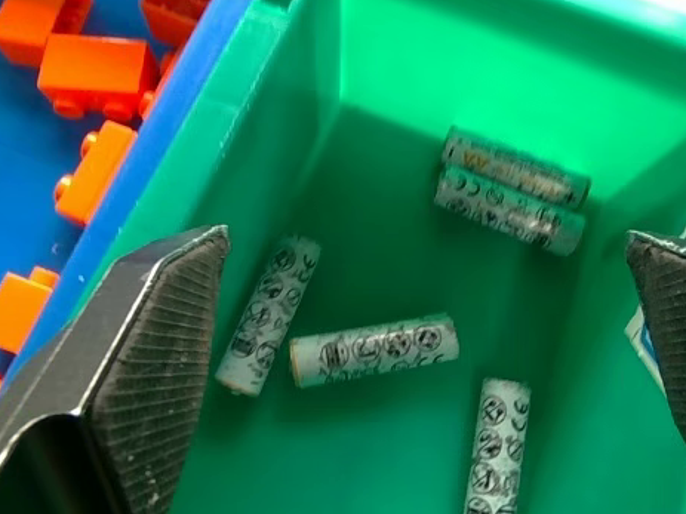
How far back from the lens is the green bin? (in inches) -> Approximately 7.4 in.
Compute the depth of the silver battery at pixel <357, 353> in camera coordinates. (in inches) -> Approximately 6.9 in.
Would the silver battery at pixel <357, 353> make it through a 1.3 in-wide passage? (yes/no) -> yes
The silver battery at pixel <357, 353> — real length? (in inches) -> Somewhere around 2.0 in.
